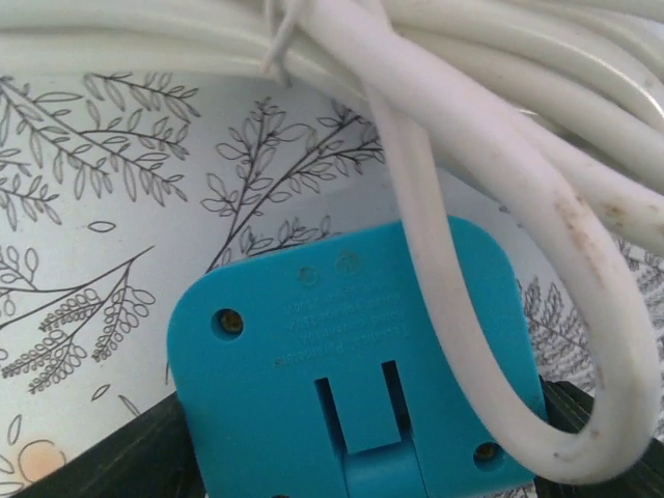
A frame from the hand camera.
1. Given 0.065 meters, is pixel (177, 123) nearer the camera than that? Reply YES or NO.
NO
2. Estimate depth: pixel (354, 220). Reply in plain English.
Roughly 0.095 meters from the viewpoint.
3. am i right that pixel (315, 285) is further from camera than pixel (48, 447)
Reply YES or NO.
NO
4. how far away is pixel (185, 442) from the camera in this shot
Reply in plain English.
Roughly 0.085 meters from the viewpoint.
5. What's the depth to pixel (202, 103)? Reply in plain English.
Pixel (202, 103) sits about 0.097 meters away.
